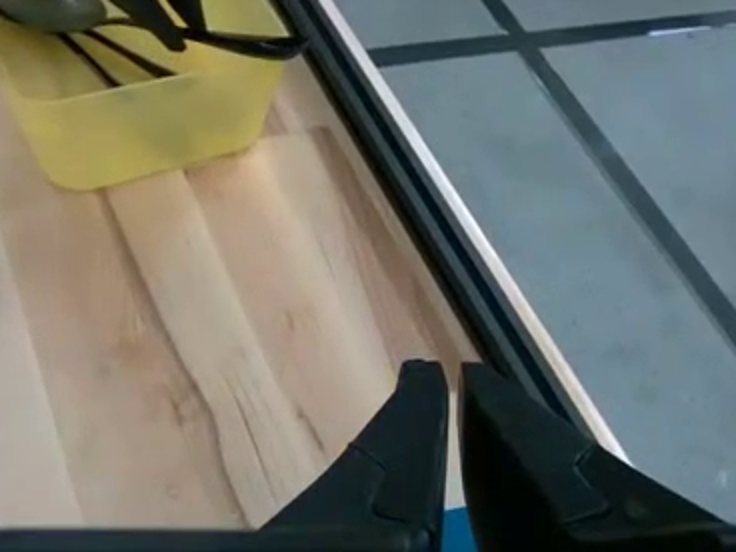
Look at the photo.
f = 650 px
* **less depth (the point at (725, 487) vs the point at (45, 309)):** The point at (45, 309)
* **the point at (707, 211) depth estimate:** 164.0 cm
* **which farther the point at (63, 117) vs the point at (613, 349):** The point at (613, 349)
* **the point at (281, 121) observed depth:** 37.4 cm
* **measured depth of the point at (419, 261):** 34.0 cm
